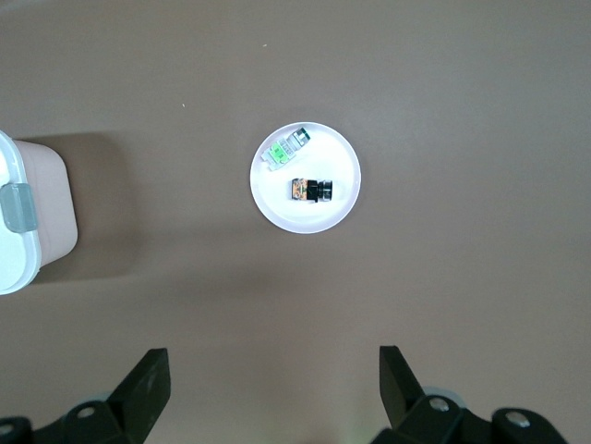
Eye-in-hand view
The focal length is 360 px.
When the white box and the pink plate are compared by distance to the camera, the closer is the white box.
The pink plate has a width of 186 mm.
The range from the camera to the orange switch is 600 mm.
